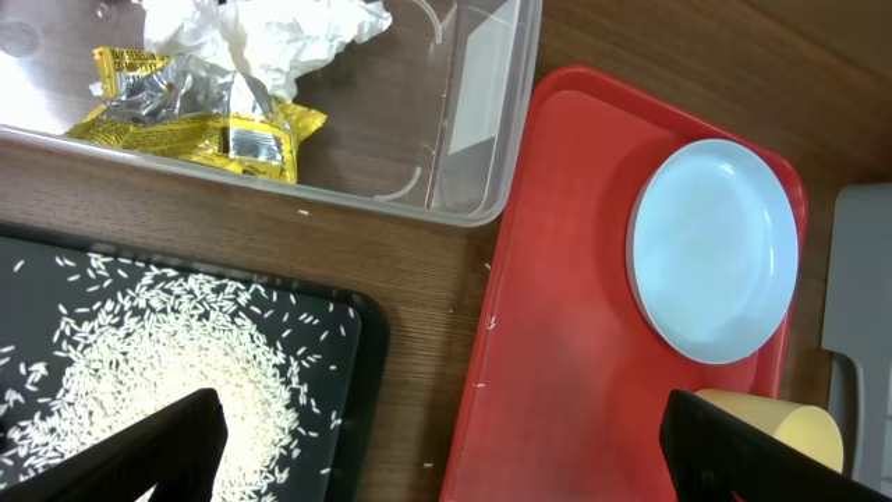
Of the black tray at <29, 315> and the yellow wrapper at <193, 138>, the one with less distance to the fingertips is the yellow wrapper.
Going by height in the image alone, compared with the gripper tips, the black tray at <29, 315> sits higher.
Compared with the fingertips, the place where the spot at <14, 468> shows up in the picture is lower.
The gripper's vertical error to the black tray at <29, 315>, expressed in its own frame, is 2.4 inches down.
